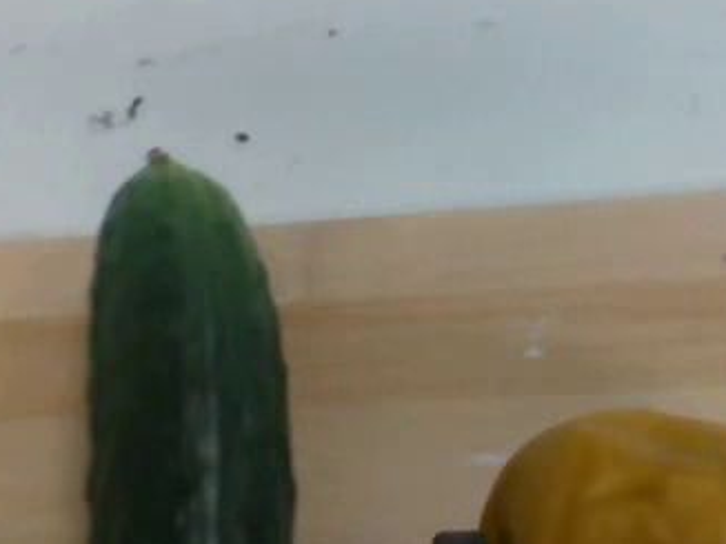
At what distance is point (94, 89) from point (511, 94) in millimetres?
101

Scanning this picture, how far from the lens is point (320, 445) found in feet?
0.903

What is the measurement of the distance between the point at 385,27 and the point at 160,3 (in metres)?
0.057

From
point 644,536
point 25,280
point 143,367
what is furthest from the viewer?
point 25,280

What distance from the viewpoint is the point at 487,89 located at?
312mm

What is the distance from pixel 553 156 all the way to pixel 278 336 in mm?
79

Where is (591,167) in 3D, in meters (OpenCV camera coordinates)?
(0.051, -0.023, 0.298)

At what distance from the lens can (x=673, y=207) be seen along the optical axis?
0.921 ft

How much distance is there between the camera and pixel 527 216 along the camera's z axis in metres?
0.286

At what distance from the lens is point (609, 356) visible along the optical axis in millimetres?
270

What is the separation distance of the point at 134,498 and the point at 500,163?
11.6 cm

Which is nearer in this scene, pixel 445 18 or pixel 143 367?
pixel 143 367

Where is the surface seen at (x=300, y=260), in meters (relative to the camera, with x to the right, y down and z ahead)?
(-0.013, -0.002, 0.292)

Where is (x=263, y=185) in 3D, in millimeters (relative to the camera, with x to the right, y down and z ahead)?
(-23, -20, 312)

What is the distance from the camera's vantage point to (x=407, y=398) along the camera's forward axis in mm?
275

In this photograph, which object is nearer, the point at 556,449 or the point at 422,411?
the point at 556,449

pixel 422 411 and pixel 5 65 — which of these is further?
pixel 5 65

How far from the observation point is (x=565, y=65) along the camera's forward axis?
0.311 metres

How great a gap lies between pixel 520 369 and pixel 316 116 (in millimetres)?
84

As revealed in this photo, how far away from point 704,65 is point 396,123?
71 millimetres

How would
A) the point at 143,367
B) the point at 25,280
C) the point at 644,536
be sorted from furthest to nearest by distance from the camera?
the point at 25,280
the point at 143,367
the point at 644,536

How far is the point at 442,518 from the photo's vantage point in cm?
26.4

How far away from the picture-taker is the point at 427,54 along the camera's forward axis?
1.047 ft
